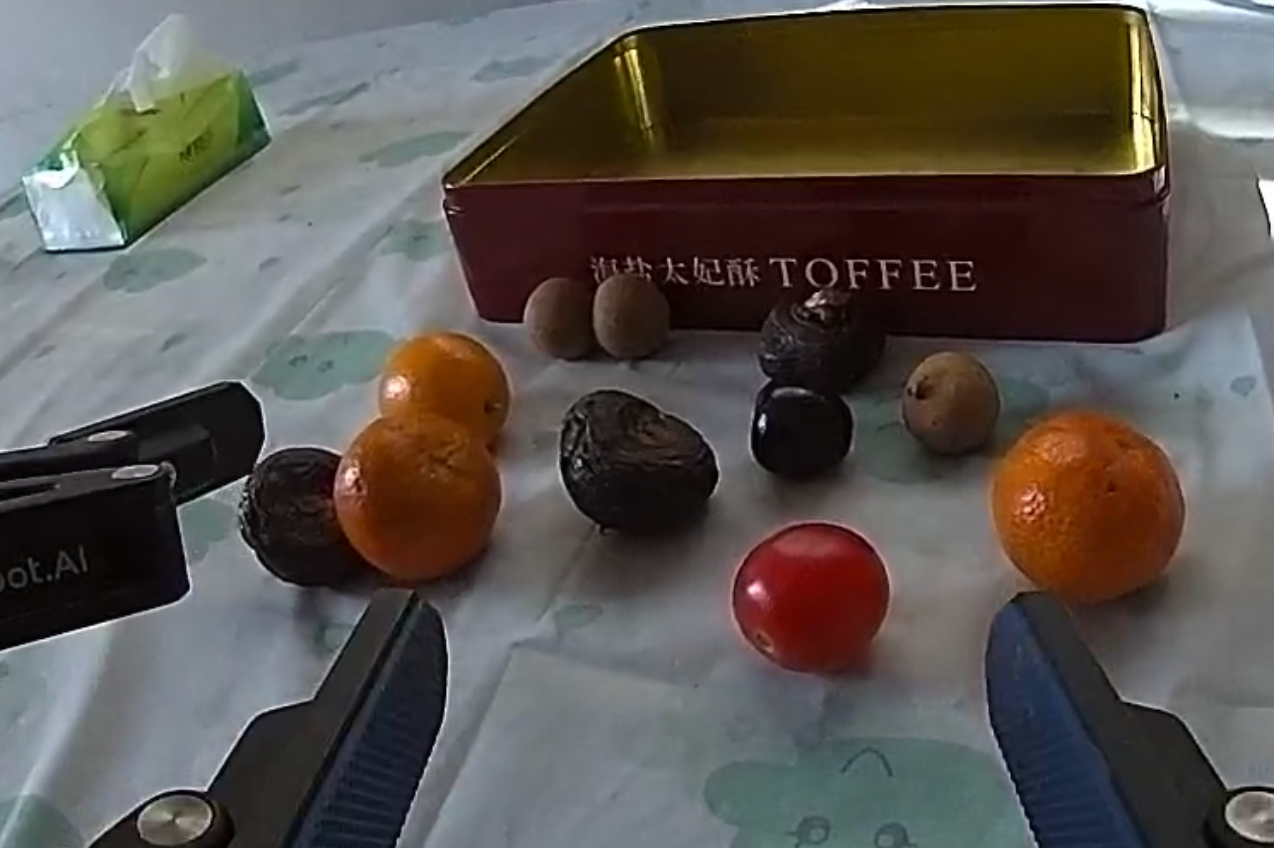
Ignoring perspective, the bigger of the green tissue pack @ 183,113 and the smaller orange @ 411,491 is the green tissue pack.
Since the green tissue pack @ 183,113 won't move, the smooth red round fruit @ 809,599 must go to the left in the image to meet it.
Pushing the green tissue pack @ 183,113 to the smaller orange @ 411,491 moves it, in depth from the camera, closer
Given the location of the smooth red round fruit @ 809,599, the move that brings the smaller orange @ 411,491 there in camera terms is 4 in to the right, 1 in down and 2 in back.
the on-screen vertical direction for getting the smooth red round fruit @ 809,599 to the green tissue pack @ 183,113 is up
